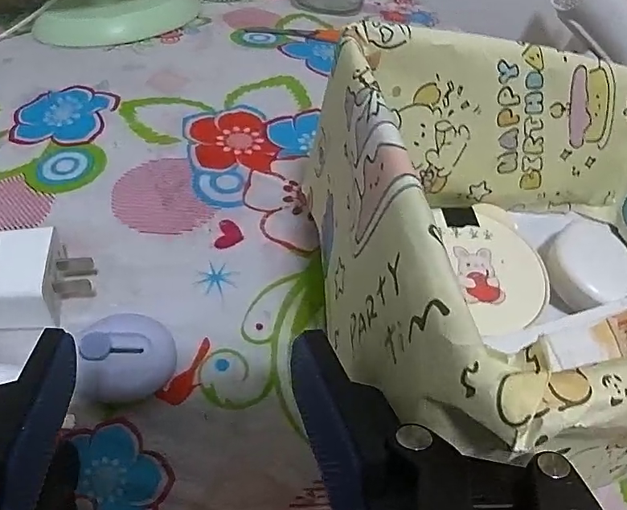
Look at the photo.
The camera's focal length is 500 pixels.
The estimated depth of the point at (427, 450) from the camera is eight centimetres.
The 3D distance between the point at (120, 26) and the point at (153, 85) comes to eleven centimetres.
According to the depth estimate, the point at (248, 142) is twenty-nine centimetres from the camera.
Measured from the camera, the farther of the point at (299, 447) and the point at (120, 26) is the point at (120, 26).
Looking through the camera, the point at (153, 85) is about thirty-three centimetres away.
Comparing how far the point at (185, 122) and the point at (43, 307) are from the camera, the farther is the point at (185, 122).
